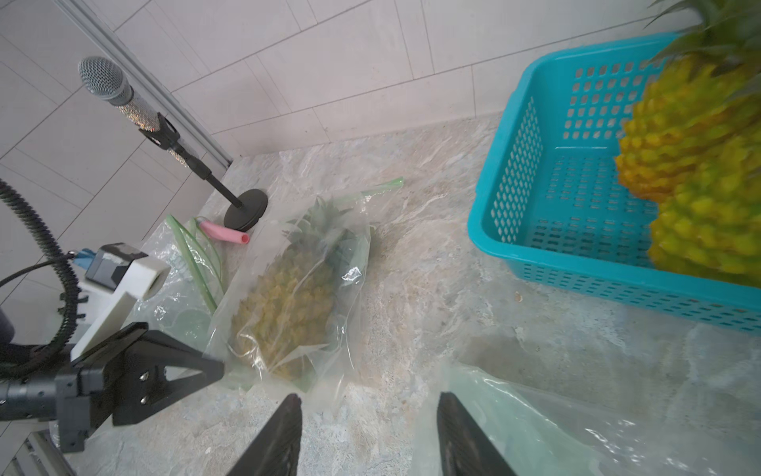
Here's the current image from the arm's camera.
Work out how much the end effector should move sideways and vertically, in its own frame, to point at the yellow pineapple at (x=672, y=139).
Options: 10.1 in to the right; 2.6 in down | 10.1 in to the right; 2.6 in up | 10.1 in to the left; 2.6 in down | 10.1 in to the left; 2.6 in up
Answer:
10.1 in to the right; 2.6 in up
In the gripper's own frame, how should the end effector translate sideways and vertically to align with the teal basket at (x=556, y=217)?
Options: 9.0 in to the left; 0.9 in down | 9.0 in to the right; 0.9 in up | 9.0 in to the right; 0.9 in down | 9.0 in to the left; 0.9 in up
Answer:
9.0 in to the right; 0.9 in down
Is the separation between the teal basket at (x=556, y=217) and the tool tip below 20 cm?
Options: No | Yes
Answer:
No
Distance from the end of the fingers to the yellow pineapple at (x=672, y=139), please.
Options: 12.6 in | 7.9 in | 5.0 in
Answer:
12.6 in
